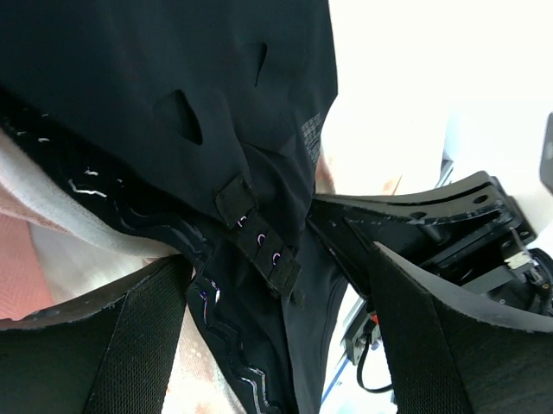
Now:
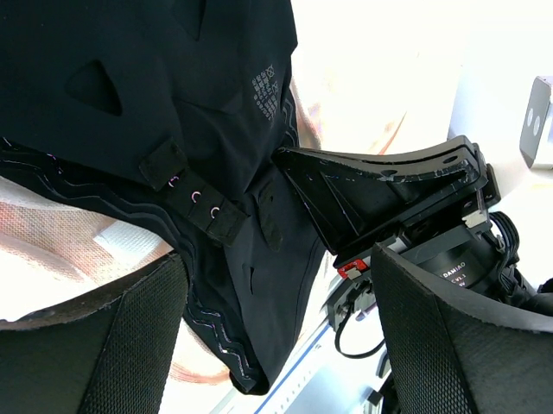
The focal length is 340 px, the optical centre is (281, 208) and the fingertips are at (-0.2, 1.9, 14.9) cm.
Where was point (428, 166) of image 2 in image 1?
[457, 206]
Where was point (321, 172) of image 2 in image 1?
[345, 217]
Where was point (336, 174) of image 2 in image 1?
[361, 219]
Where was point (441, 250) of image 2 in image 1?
[483, 291]
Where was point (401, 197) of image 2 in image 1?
[432, 238]
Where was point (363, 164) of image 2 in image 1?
[389, 207]
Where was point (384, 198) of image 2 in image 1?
[413, 240]
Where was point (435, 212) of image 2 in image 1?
[470, 252]
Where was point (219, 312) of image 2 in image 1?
[262, 370]
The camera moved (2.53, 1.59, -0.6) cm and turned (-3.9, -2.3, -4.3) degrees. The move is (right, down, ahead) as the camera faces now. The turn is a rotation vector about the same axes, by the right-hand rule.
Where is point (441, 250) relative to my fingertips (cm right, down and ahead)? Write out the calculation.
In image 1: (483, 291)
Lens distortion: small
Corrected for the turn = (483, 291) rotated by (3.9, 2.3, 4.3) degrees = (492, 284)
Parallax in x = 492 - 441 = 51 px
Pixels from centre = 492 - 281 = 211 px
Depth = (focal length × move right - pixels from centre × move ahead) / parallax = (340 × 2.53 - 211 × (-0.6)) / 51 = (860.2 - (-126.6)) / 51 = 986.8 / 51 = 19.3 cm
Right of the camera = (x - centre x) × depth / focal length = (441 - 281) × 19.3 / 340 = 9.1 cm
Down from the camera = (y - centre y) × depth / focal length = (250 - 208) × 19.3 / 340 = 2.4 cm
From the fingertips = (right, down, depth) - fingertips = (9.1, 2.4, 19.3) - (-0.2, 1.9, 14.9) = (9.3, 0.5, 4.4) cm
Would the fingertips close on that exact spot? no
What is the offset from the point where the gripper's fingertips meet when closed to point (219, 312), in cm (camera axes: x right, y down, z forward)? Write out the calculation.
In image 1: (262, 370)
Lens distortion: small
Corrected for the turn = (262, 370) rotated by (3.9, 2.3, 4.3) degrees = (265, 341)
Parallax in x = 265 - 219 = 46 px
Pixels from centre = 265 - 281 = -16 px
Depth = (focal length × move right - pixels from centre × move ahead) / parallax = (340 × 2.53 - (-16) × (-0.6)) / 46 = (860.2 - 9.6) / 46 = 850.6 / 46 = 18.5 cm
Right of the camera = (x - centre x) × depth / focal length = (219 - 281) × 18.5 / 340 = -3.4 cm
Down from the camera = (y - centre y) × depth / focal length = (312 - 208) × 18.5 / 340 = 5.7 cm
From the fingertips = (right, down, depth) - fingertips = (-3.4, 5.7, 18.5) - (-0.2, 1.9, 14.9) = (-3.2, 3.8, 3.6) cm
Would the fingertips close on that exact spot? no
